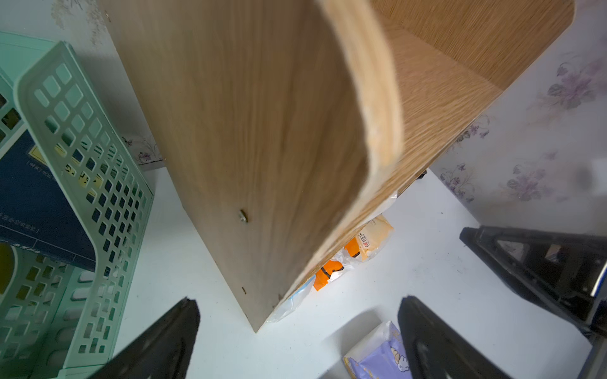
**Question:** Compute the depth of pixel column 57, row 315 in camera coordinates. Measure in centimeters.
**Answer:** 29.8 cm.

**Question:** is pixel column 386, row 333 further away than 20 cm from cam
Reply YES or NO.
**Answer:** YES.

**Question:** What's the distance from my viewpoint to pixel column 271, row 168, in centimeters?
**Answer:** 6.2 cm.

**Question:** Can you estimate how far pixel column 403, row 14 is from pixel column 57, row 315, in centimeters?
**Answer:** 61.3 cm.

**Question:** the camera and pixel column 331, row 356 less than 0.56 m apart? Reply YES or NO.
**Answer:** YES.

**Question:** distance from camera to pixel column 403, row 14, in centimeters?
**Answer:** 28.0 cm.

